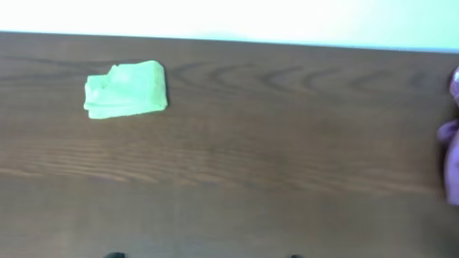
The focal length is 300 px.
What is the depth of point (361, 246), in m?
0.526
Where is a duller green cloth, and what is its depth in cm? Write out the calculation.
Position in the image: (125, 92)
Endpoints: (86, 94), (165, 84)
Apparent size = sqrt((165 - 86)^2 + (94 - 84)^2) = 80 px
Physical size ≈ 16.1 cm
Depth = focal length * physical size / apparent size = 300 * 16.1 / 80 = 60.4 cm
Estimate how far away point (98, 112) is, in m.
0.609
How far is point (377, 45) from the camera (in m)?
0.700
